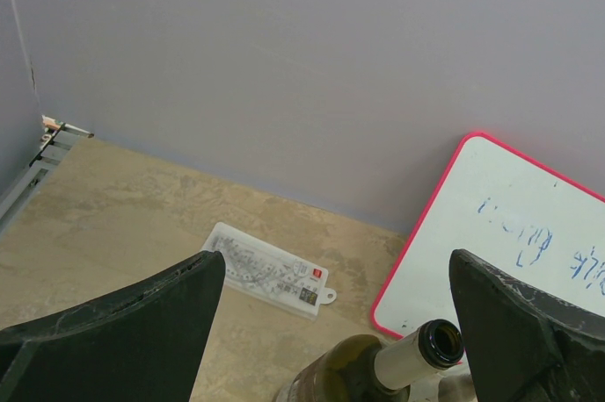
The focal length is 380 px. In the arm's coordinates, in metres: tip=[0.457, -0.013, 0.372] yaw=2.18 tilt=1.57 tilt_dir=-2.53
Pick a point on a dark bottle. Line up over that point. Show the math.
Dark bottle: at (366, 371)
Where the gripper would land: below the picture
Offset right in the picture ~ 0.083 m
Offset up in the picture ~ 0.008 m
Picture right, in the arm's axes = (cos(yaw), sin(yaw)) = (cos(2.18), sin(2.18)) = (-0.572, 0.820)
Picture up, in the arm's axes = (-sin(yaw), cos(yaw)) = (-0.820, -0.572)
Move = offset right * picture right + offset up * picture up = 0.083 * (-0.572, 0.820) + 0.008 * (-0.820, -0.572) = (-0.054, 0.063) m
Goal = tip + move = (0.457, -0.013) + (-0.054, 0.063) = (0.403, 0.050) m
Distance to move = sqrt((-0.054)**2 + 0.063**2) = 0.083 m
Lined up before moving (within 0.02 m)? 0.083 >= 0.02, so no
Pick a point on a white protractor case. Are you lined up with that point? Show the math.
White protractor case: at (270, 274)
Where the gripper would land: below the picture
Offset right in the picture ~ 0.037 m
Offset up in the picture ~ 0.185 m
Picture right, in the arm's axes = (cos(yaw), sin(yaw)) = (cos(2.18), sin(2.18)) = (-0.572, 0.820)
Picture up, in the arm's axes = (-sin(yaw), cos(yaw)) = (-0.820, -0.572)
Move = offset right * picture right + offset up * picture up = 0.037 * (-0.572, 0.820) + 0.185 * (-0.820, -0.572) = (-0.173, -0.075) m
Goal = tip + move = (0.457, -0.013) + (-0.173, -0.075) = (0.284, -0.088) m
Distance to move = sqrt((-0.173)**2 + (-0.075)**2) = 0.189 m
Lined up (within 0.02 m)? 0.189 >= 0.02, so no
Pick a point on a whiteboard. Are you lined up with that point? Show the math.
Whiteboard: at (508, 211)
Where the gripper would land: below the picture
Offset right in the picture ~ 0.301 m
Offset up in the picture ~ 0.240 m
Picture right, in the arm's axes = (cos(yaw), sin(yaw)) = (cos(2.18), sin(2.18)) = (-0.572, 0.820)
Picture up, in the arm's axes = (-sin(yaw), cos(yaw)) = (-0.820, -0.572)
Move = offset right * picture right + offset up * picture up = 0.301 * (-0.572, 0.820) + 0.240 * (-0.820, -0.572) = (-0.369, 0.110) m
Goal = tip + move = (0.457, -0.013) + (-0.369, 0.110) = (0.088, 0.097) m
Distance to move = sqrt((-0.369)**2 + 0.110**2) = 0.385 m
Lined up (within 0.02 m)? 0.385 >= 0.02, so no
